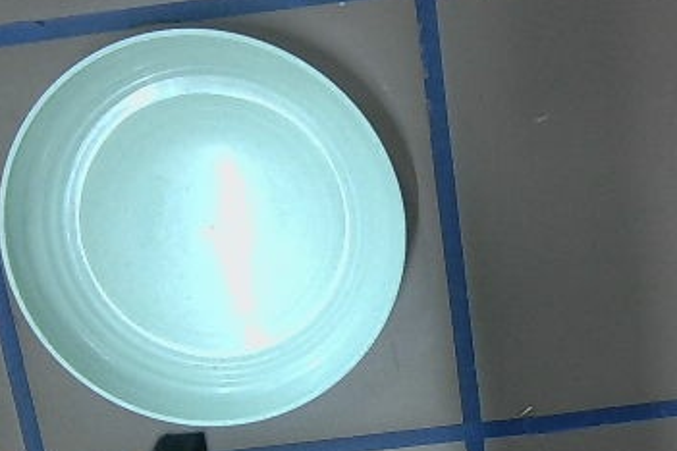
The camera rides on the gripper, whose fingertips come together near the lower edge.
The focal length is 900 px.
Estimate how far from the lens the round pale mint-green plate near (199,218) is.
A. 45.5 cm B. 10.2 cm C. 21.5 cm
A
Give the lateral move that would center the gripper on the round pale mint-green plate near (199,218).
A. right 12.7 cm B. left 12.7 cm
B
